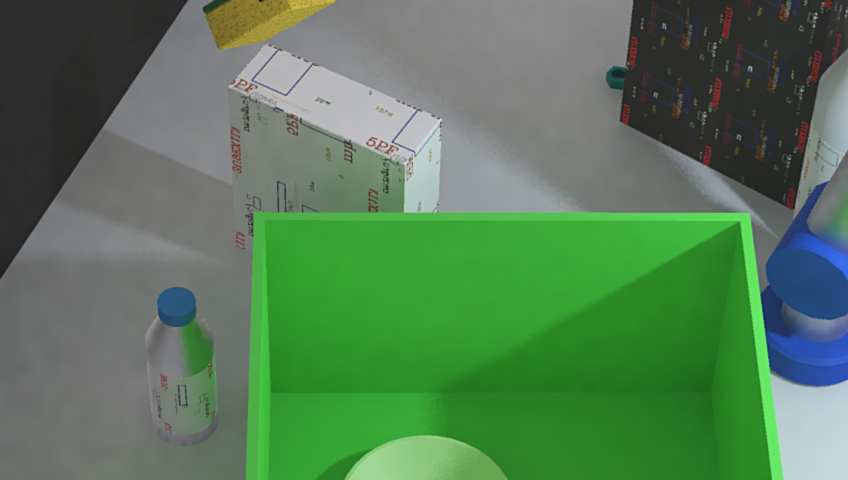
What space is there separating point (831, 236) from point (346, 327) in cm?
39.1

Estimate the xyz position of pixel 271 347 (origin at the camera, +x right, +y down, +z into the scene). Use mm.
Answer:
(-123, 87, 2166)

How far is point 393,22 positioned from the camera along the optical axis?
98.41 inches

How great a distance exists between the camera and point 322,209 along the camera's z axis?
221.4 cm

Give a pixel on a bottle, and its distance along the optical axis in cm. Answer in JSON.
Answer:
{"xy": [181, 370], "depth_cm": 210.3}

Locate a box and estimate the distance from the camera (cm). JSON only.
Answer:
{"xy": [324, 144], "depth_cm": 215.2}

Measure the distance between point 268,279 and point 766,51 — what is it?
1.553 feet

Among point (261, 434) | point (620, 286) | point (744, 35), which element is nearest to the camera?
point (261, 434)

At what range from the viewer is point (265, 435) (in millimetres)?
2076

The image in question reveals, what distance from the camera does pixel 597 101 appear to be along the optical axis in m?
2.439

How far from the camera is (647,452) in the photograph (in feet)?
7.155

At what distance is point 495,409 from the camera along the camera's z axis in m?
2.206

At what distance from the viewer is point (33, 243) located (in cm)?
231.5

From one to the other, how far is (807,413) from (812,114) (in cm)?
25.5

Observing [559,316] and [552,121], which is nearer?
[559,316]

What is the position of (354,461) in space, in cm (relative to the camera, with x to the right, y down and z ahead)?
(-5.6, 17.9, 216.9)

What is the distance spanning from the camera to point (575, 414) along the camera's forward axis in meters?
2.204

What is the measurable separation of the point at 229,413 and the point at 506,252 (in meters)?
0.286

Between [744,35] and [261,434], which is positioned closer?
[261,434]
